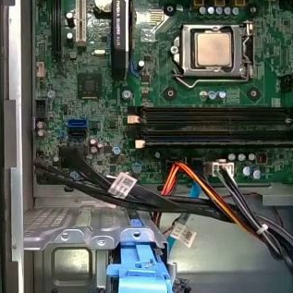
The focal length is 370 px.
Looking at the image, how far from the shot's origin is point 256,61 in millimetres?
340

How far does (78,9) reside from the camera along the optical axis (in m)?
0.310

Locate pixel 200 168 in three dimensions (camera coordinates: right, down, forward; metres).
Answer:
(0.046, 0.019, 0.316)

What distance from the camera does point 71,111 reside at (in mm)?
318

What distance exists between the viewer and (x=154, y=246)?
186 mm

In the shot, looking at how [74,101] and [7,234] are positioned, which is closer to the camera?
[7,234]

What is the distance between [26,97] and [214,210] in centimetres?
16.9

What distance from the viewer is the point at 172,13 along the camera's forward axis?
331 millimetres

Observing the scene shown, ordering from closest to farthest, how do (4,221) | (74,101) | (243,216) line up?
(4,221), (243,216), (74,101)

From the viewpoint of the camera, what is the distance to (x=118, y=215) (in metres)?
0.253

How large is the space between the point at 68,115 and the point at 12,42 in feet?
0.496

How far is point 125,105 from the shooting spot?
32.4 centimetres

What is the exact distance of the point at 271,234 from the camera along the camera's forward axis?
11.12 inches

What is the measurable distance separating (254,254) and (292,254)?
85mm

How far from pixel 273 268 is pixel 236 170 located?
0.106 metres

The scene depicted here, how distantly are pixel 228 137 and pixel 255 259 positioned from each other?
0.123m

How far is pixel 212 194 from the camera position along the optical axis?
0.281 metres

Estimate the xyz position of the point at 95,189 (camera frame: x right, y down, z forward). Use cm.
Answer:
(-3.7, 3.2, 26.2)

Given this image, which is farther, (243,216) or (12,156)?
(243,216)

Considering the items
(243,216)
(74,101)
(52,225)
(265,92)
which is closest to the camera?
(52,225)

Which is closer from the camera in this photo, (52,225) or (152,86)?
(52,225)

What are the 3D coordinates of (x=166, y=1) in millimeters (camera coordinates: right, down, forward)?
(17, -129, 332)

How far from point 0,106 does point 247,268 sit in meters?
0.285
